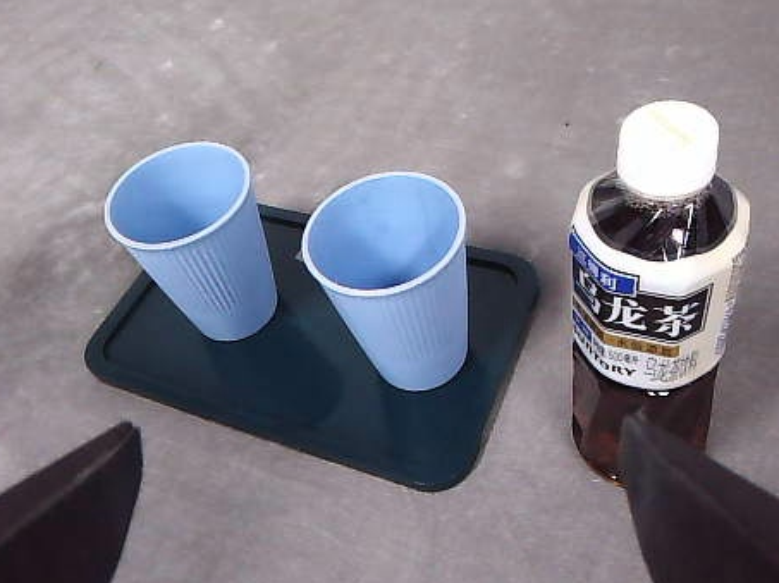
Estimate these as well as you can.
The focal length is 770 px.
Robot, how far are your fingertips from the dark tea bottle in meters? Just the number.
0.172
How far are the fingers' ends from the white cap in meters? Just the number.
0.170
